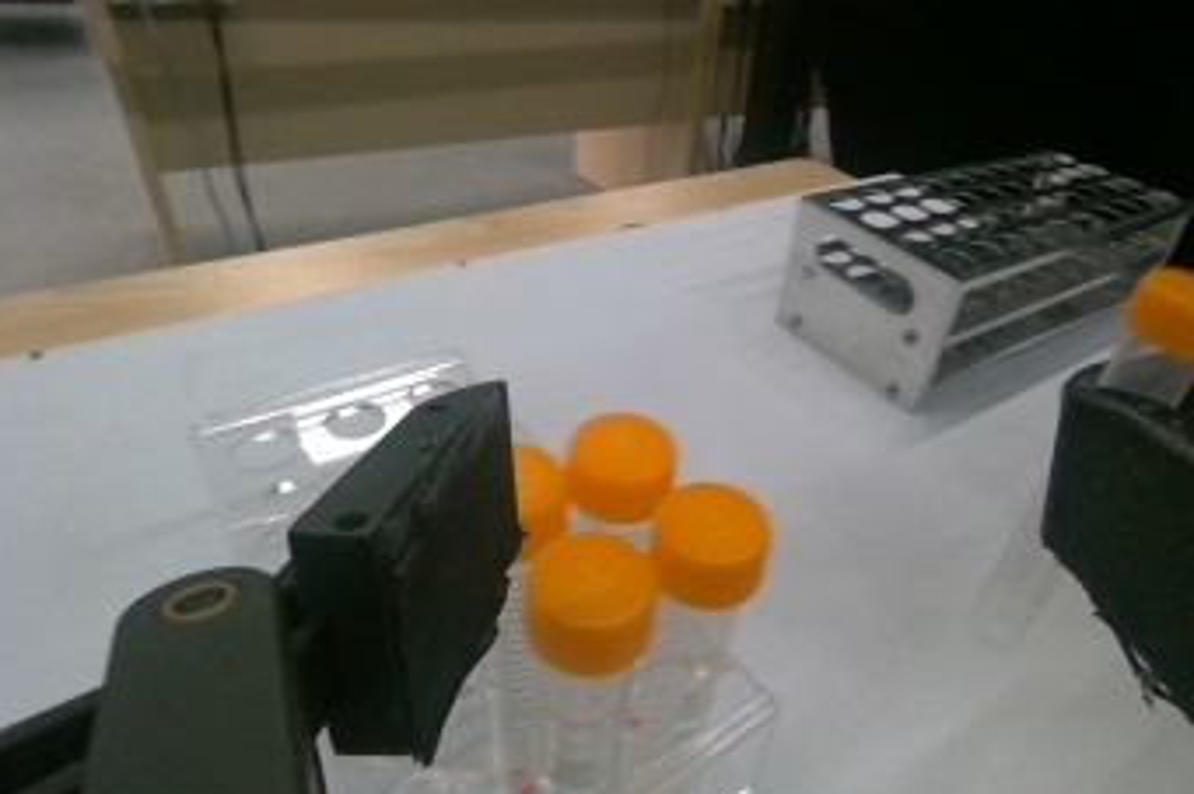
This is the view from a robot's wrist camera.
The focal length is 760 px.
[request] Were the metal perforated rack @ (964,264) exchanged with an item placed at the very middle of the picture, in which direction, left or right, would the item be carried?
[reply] right
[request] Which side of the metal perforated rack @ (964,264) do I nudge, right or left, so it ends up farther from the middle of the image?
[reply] left
